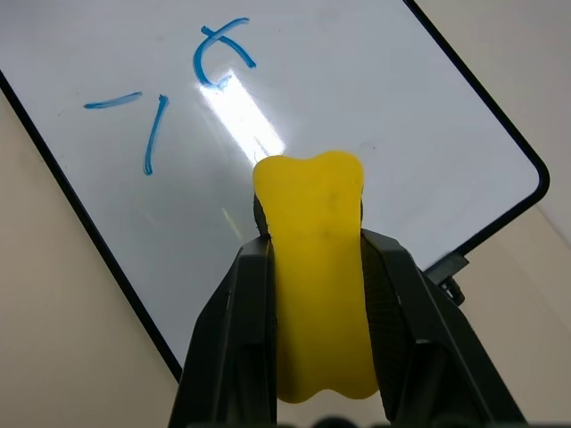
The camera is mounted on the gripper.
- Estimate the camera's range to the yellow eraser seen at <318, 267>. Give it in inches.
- 3.6in.
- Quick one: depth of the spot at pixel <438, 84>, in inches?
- 6.8in.
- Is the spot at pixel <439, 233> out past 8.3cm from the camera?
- Yes.
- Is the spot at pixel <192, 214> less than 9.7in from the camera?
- Yes.
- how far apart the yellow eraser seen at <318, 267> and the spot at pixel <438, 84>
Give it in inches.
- 5.2in.
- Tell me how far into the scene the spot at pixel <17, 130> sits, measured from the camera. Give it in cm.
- 16.4cm.
